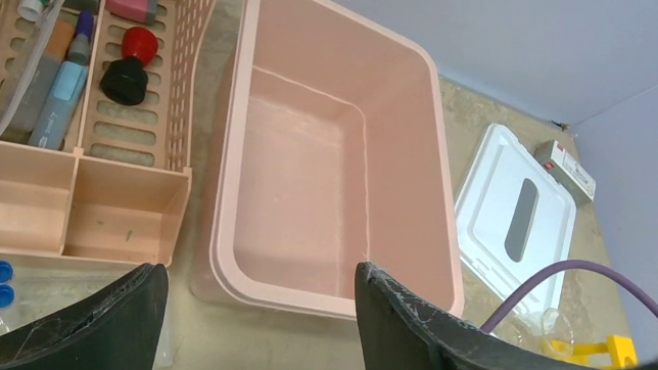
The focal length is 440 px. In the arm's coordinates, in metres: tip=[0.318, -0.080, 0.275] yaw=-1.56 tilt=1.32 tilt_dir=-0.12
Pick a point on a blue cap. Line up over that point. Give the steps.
Blue cap: pixel (0, 271)
Going straight down, the gripper lands at: (125, 354)
Gap right in the image ≈ -0.094 m
Gap up in the image ≈ 0.035 m
Image right, in the arm's axes = (cos(yaw), sin(yaw)) = (cos(-1.56), sin(-1.56)) = (0.011, -1.000)
Image up, in the arm's axes = (-sin(yaw), cos(yaw)) = (1.000, 0.011)
Move = gap right * image right + gap up * image up = -0.094 * (0.011, -1.000) + 0.035 * (1.000, 0.011) = (0.034, 0.094) m
Target = tip + move = (0.318, -0.080) + (0.034, 0.094) = (0.352, 0.014) m
Length of the move = sqrt(0.034^2 + 0.094^2) = 0.100 m
Lined up before moving (within 0.02 m)? 0.100 >= 0.02, so no
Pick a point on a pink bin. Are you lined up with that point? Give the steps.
Pink bin: pixel (328, 198)
Going straight down, the gripper lands at: (125, 354)
Gap right in the image ≈ 0.198 m
Gap up in the image ≈ 0.181 m
Image right, in the arm's axes = (cos(yaw), sin(yaw)) = (cos(-1.56), sin(-1.56)) = (0.011, -1.000)
Image up, in the arm's axes = (-sin(yaw), cos(yaw)) = (1.000, 0.011)
Move = gap right * image right + gap up * image up = 0.198 * (0.011, -1.000) + 0.181 * (1.000, 0.011) = (0.183, -0.196) m
Target = tip + move = (0.318, -0.080) + (0.183, -0.196) = (0.501, -0.276) m
Length of the move = sqrt(0.183^2 + (-0.196)^2) = 0.268 m
Lined up (within 0.02 m)? 0.268 >= 0.02, so no
